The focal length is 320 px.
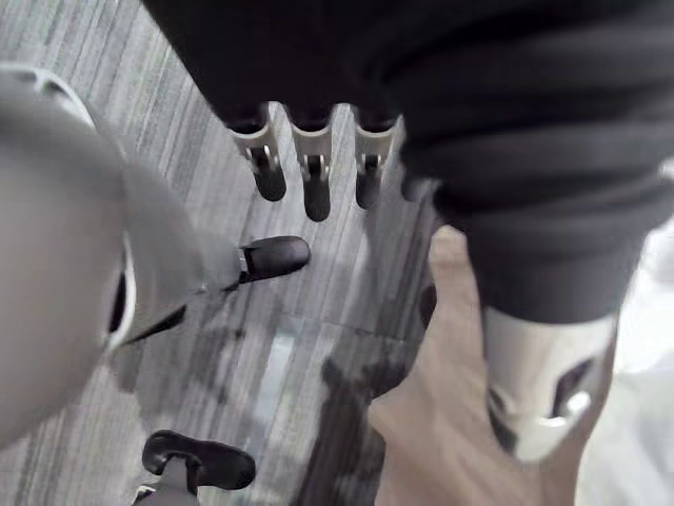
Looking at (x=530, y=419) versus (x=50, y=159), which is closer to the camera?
(x=530, y=419)

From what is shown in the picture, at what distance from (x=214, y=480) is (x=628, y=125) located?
2.277 feet

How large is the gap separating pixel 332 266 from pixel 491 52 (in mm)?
562

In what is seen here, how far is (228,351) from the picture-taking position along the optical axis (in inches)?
22.52

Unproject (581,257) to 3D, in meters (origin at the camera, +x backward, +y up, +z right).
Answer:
(-0.053, 0.001, 0.039)

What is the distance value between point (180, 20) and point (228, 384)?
598 millimetres

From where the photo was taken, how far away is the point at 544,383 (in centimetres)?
7.0

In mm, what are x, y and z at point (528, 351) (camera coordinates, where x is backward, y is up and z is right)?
(-68, -19, 39)

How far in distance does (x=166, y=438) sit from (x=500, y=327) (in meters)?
0.659

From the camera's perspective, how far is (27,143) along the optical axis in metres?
0.105

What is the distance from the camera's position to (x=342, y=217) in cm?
60.6

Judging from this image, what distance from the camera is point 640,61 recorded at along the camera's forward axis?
3.9 cm

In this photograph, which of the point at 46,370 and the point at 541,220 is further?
the point at 46,370

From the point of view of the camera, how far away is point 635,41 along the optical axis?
3.8 cm

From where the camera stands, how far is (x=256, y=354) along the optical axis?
57.9 cm

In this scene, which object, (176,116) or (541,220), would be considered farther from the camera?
(176,116)

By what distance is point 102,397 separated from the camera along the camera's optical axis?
54.2cm

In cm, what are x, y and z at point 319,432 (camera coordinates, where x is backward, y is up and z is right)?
(-59.3, -31.5, -4.8)

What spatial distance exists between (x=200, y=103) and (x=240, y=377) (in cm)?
49.5

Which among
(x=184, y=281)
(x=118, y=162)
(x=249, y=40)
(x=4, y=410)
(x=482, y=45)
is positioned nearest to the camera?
(x=482, y=45)

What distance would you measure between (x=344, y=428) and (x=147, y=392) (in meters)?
0.353

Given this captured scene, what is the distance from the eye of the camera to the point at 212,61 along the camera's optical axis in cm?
7.7

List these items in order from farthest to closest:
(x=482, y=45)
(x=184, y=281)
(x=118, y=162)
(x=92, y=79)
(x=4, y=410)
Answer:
(x=92, y=79)
(x=184, y=281)
(x=118, y=162)
(x=4, y=410)
(x=482, y=45)
